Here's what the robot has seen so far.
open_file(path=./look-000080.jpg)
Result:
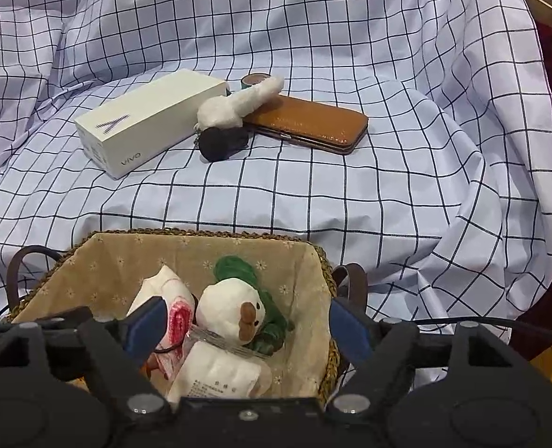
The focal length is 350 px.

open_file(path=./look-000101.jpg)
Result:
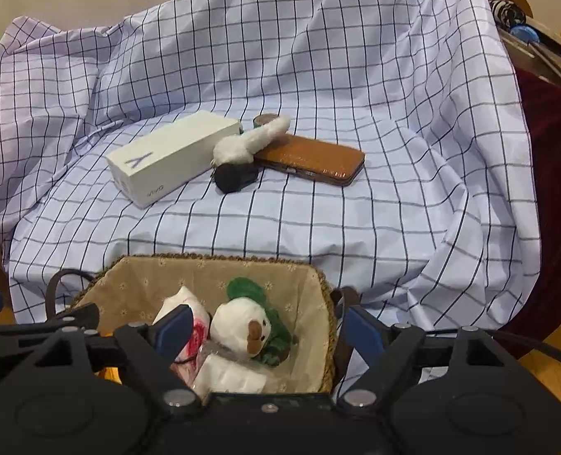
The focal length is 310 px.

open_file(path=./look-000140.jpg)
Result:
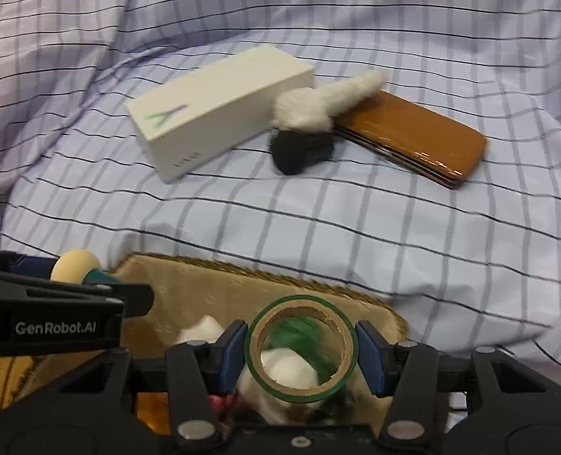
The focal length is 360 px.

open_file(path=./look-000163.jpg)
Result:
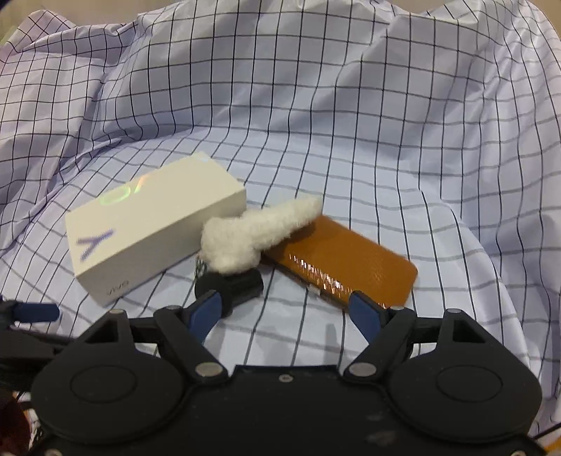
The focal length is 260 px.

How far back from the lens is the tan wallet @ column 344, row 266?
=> The tan wallet @ column 344, row 266 sits about 226 mm away.
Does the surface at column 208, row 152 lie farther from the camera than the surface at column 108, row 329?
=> yes
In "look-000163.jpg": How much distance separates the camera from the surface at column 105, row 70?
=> Approximately 339 mm.
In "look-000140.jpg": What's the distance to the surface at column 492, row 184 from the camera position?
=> 269 mm, roughly.
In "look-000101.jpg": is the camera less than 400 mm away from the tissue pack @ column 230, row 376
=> yes
